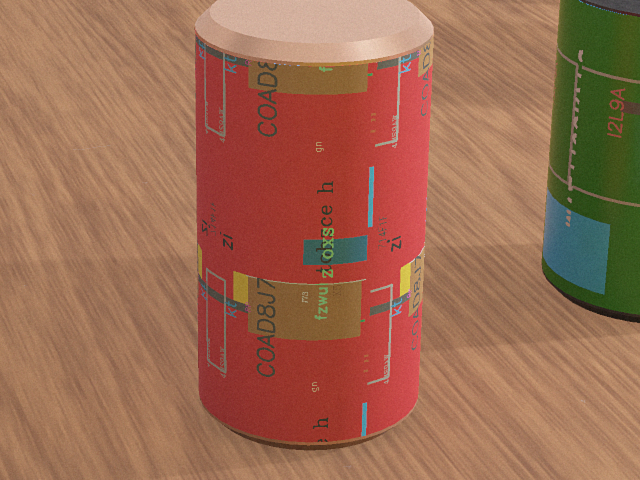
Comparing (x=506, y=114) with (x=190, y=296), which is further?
(x=506, y=114)

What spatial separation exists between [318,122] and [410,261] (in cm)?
5.6

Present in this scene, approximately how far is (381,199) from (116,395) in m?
0.113

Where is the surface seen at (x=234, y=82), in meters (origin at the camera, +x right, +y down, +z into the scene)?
(-0.023, -0.042, 0.494)

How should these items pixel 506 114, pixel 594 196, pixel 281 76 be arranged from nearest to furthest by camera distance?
1. pixel 281 76
2. pixel 594 196
3. pixel 506 114

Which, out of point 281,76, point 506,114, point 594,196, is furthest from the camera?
point 506,114

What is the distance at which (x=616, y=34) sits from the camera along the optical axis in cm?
57.9

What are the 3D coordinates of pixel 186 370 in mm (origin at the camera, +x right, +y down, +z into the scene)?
(-42, 41, 579)

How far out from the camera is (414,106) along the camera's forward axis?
0.504 metres

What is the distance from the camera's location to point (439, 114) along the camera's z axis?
0.801 metres

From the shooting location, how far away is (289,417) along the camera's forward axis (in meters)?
0.526

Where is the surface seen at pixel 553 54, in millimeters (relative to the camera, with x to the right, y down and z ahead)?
(111, -88, 881)

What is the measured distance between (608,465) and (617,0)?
0.482 feet

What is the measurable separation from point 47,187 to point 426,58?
0.252 metres

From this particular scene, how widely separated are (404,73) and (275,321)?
78mm

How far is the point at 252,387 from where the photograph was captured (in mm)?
527

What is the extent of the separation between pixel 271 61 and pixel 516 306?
0.573 feet

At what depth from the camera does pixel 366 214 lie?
19.88 inches

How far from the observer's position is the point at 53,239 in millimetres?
671

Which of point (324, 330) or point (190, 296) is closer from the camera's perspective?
point (324, 330)

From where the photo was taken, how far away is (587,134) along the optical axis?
0.598 m

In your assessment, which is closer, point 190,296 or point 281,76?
point 281,76

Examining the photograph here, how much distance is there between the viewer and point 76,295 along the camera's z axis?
2.059 feet
